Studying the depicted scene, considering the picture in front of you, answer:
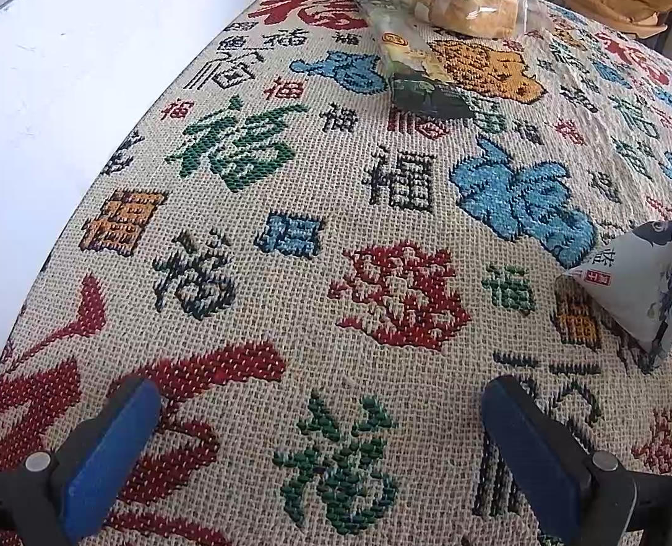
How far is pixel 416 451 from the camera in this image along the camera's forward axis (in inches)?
4.00

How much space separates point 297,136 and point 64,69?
11.3cm

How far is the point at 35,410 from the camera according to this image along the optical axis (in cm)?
9.7

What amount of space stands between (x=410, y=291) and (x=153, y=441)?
0.322 ft

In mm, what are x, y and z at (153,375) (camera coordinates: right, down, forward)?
(-58, 33, 110)

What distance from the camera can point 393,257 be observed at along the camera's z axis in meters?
0.14

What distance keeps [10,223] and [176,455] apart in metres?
0.11

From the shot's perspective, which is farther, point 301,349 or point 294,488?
point 301,349

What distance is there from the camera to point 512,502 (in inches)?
3.62

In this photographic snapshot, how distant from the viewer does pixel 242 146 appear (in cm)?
16.8

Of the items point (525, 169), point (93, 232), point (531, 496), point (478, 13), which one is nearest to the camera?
point (531, 496)

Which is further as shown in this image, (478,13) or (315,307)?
(478,13)

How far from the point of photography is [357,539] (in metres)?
0.09

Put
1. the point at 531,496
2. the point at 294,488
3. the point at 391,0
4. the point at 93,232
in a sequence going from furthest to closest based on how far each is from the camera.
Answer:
the point at 391,0, the point at 93,232, the point at 294,488, the point at 531,496

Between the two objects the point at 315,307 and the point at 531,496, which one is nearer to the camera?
the point at 531,496

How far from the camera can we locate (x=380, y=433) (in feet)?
0.34

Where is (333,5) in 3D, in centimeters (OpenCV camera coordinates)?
(0.1, -23.6, 27.8)

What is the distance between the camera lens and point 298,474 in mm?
97

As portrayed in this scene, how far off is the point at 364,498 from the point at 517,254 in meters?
0.11

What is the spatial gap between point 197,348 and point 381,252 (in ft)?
0.24

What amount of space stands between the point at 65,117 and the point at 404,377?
0.548ft

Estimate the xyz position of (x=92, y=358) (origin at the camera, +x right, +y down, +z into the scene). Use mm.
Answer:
(-84, 30, 110)

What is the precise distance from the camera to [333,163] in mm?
162
